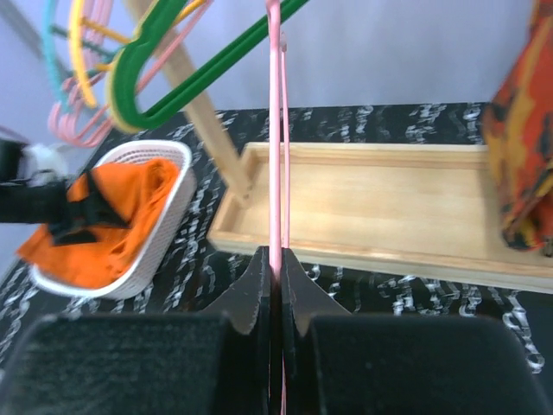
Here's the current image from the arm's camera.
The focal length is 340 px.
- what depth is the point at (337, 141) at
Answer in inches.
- 29.1 inches
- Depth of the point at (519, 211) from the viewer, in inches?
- 14.1 inches
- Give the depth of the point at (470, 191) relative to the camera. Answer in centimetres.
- 58.3 centimetres
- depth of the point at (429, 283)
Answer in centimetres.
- 51.9 centimetres
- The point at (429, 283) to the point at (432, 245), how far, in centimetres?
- 6.4 centimetres
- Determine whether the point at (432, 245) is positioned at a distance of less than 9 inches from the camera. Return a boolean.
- false
